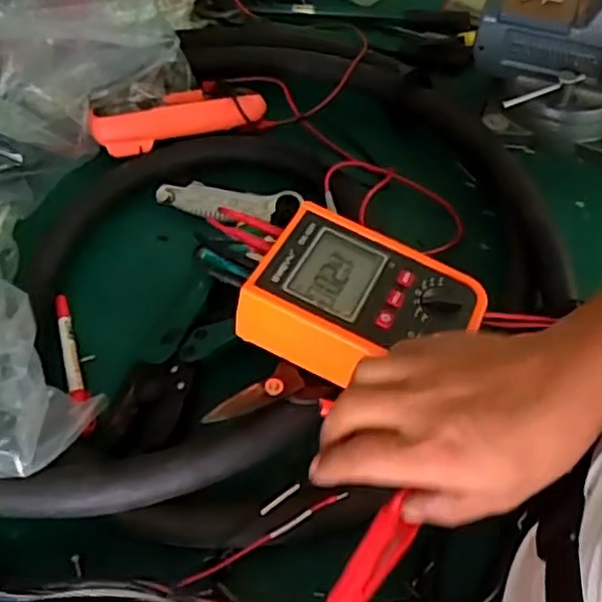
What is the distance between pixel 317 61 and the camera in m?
0.74

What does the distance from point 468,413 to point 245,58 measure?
0.57 meters

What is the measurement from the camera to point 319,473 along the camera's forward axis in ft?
1.18

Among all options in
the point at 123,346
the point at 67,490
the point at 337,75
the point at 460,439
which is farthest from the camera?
the point at 337,75

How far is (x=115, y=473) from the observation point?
1.511 ft

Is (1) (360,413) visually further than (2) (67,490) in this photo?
No

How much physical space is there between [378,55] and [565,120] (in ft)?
0.76

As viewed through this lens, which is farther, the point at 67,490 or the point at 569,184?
the point at 569,184

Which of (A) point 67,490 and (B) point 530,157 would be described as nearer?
(A) point 67,490

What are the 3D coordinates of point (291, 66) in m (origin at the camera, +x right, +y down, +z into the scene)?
(-0.010, -0.268, 0.740)

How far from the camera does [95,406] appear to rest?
1.628ft

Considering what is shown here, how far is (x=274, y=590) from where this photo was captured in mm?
467

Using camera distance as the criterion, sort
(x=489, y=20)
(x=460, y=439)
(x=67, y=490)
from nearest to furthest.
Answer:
1. (x=460, y=439)
2. (x=67, y=490)
3. (x=489, y=20)

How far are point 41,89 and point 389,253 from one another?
37.8 cm

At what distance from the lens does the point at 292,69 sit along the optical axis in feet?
2.43

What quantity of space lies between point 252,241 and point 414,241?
195 mm

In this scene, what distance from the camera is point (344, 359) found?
447mm

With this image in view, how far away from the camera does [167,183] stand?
2.208ft

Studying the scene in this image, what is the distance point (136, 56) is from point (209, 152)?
0.13 metres

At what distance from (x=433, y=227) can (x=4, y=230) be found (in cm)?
39.8

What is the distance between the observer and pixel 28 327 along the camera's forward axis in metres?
0.53

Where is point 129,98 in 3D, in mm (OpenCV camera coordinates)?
(-182, -220, 723)

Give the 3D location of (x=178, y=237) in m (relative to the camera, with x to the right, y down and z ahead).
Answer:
(-0.115, -0.062, 0.648)
